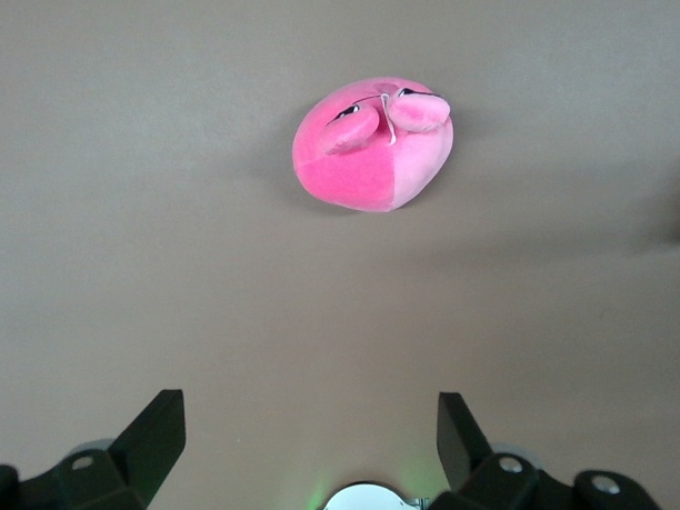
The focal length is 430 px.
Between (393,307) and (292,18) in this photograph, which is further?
(393,307)

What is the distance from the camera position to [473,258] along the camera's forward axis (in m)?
0.594

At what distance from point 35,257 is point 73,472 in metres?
0.633

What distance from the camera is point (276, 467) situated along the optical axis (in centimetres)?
67.3

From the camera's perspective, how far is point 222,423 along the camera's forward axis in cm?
65.9

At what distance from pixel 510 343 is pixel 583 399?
146 millimetres

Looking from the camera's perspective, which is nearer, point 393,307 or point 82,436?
point 393,307

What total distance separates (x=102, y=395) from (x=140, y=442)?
0.639 meters

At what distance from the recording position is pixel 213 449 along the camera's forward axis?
669 mm

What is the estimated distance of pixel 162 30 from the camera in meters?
0.538

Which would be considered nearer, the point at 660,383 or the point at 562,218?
the point at 562,218

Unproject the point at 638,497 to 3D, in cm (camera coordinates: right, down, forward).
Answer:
(6.5, 5.3, 9.3)

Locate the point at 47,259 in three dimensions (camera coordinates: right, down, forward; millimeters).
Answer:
(-419, 6, 610)

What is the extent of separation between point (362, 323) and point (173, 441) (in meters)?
0.482

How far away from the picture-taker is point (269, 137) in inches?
22.20

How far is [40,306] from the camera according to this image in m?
0.626

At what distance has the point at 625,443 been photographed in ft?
2.124

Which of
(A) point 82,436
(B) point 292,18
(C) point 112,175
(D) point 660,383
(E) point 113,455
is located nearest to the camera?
(E) point 113,455

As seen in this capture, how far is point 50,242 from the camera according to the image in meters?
0.604

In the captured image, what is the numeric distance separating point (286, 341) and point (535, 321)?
35.8 centimetres

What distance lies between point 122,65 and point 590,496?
638mm

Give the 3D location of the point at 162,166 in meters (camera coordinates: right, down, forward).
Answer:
(-0.238, -0.119, 0.576)

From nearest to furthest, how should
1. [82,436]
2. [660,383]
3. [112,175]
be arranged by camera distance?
[112,175] → [660,383] → [82,436]
